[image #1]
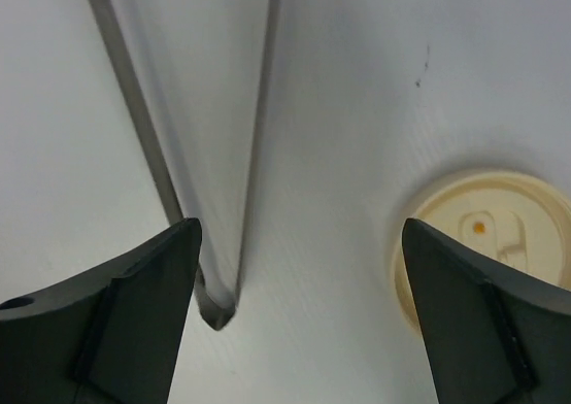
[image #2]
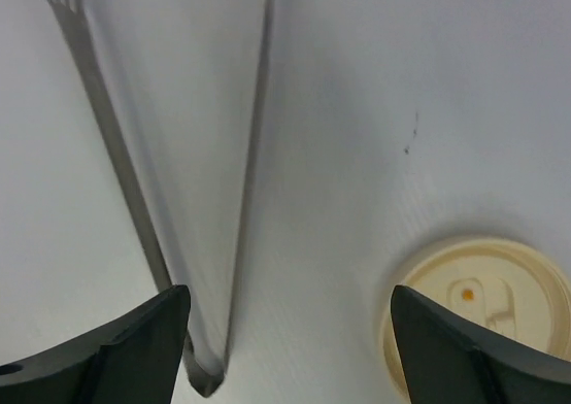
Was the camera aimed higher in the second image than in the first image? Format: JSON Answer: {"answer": "yes"}
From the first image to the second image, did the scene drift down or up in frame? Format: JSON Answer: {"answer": "down"}
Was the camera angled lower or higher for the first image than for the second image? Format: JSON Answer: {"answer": "lower"}
